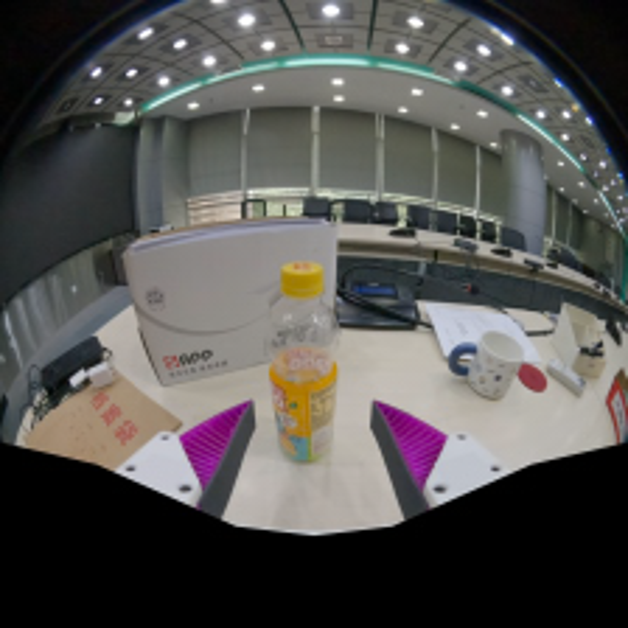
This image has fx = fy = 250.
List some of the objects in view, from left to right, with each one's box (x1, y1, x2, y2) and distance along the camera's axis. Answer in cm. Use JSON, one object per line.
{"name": "white box", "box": [123, 219, 336, 387], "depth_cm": 30.6}
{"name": "plastic bottle", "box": [269, 261, 339, 463], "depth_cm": 17.4}
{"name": "black office chair", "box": [303, 196, 334, 221], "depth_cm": 433.7}
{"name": "black electronic device", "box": [336, 280, 418, 331], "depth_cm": 52.1}
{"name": "black office chair", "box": [342, 199, 373, 224], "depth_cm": 434.5}
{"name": "black office chair", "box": [373, 202, 398, 224], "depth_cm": 458.8}
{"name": "black office chair", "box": [407, 205, 432, 230], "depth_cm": 438.9}
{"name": "white paper sheet", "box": [426, 303, 541, 364], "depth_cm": 49.9}
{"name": "black office chair", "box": [437, 210, 457, 235], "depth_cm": 471.6}
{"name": "white mug", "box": [449, 331, 524, 401], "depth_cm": 28.1}
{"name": "black office chair", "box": [460, 216, 477, 238], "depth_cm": 479.9}
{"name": "black office chair", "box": [479, 221, 496, 244], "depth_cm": 478.5}
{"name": "black office chair", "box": [502, 227, 527, 252], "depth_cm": 248.8}

